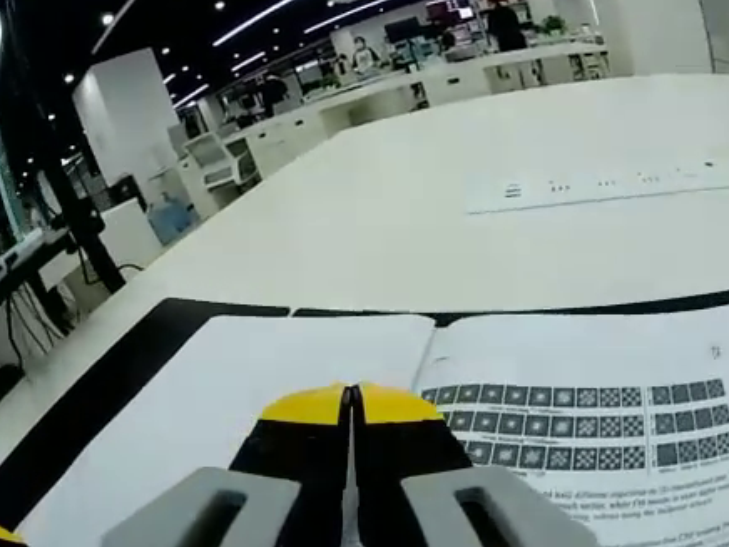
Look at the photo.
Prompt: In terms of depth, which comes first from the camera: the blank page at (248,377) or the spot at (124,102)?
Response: the blank page at (248,377)

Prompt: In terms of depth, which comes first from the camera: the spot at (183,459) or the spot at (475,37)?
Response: the spot at (183,459)

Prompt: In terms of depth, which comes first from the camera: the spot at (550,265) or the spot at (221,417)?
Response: the spot at (221,417)

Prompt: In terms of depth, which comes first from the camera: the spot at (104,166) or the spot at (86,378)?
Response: the spot at (86,378)

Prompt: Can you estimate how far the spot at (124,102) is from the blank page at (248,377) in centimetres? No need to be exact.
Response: 482 cm

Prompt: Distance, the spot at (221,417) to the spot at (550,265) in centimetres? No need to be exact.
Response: 20 cm

